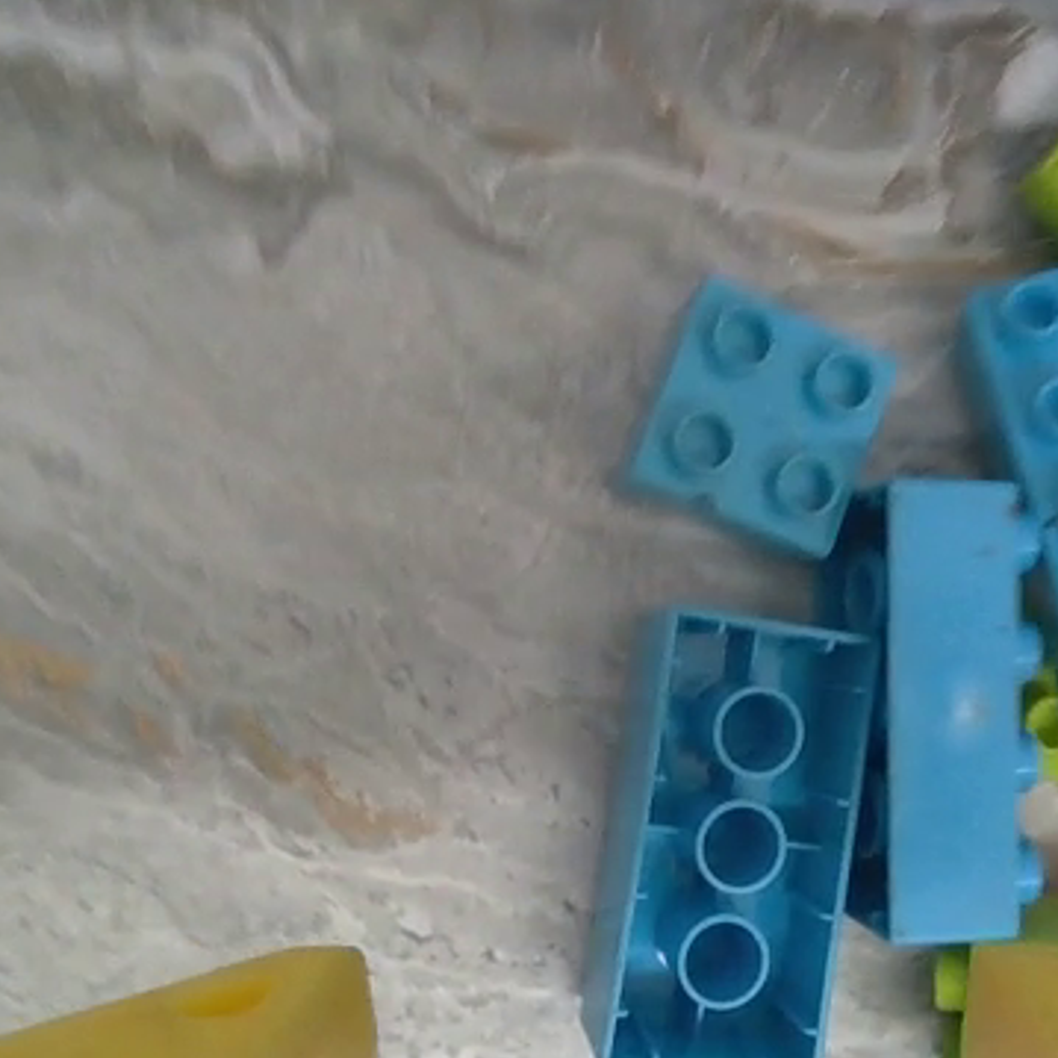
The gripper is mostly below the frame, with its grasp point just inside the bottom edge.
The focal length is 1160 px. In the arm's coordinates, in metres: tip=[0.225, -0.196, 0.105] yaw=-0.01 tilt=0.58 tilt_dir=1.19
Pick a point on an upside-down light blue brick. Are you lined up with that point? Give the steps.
Upside-down light blue brick: pixel (732, 850)
Going straight down, the gripper lands at: (537, 857)
Error right in the image ~ 0.026 m
Error up in the image ~ 0.003 m
Image right, in the arm's axes = (cos(yaw), sin(yaw)) = (cos(-0.01), sin(-0.01)) = (1.000, -0.010)
Image up, in the arm's axes = (-sin(yaw), cos(yaw)) = (0.010, 1.000)
Move = error right * image right + error up * image up = 0.026 * (1.000, -0.010) + 0.003 * (0.010, 1.000) = (0.026, 0.003) m
Goal = tip + move = (0.225, -0.196) + (0.026, 0.003) = (0.251, -0.193) m
Length of the move = sqrt(0.026**2 + 0.003**2) = 0.026 m
Lined up (within 0.02 m)? 0.026 >= 0.02, so no
